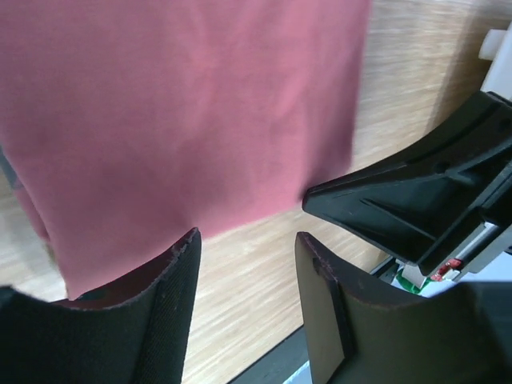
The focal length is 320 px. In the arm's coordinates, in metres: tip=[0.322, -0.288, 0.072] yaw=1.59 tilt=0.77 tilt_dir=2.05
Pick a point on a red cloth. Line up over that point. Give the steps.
Red cloth: at (158, 119)
Spot straight below the gripper: (197, 193)
Error right in the picture ≈ -0.016 m
Error up in the picture ≈ 0.046 m
Picture right, in the arm's axes = (cos(yaw), sin(yaw)) = (cos(1.59), sin(1.59)) = (-0.019, 1.000)
Picture up, in the arm's axes = (-sin(yaw), cos(yaw)) = (-1.000, -0.019)
Move = error right × picture right + error up × picture up = -0.016 × (-0.019, 1.000) + 0.046 × (-1.000, -0.019) = (-0.046, -0.017) m
Goal = tip + move = (0.322, -0.288) + (-0.046, -0.017) = (0.276, -0.305) m
Length of the move = √((-0.046)² + (-0.017)²) = 0.049 m
Lined up to begin with (within 0.02 m)? 0.049 ≥ 0.02, so no
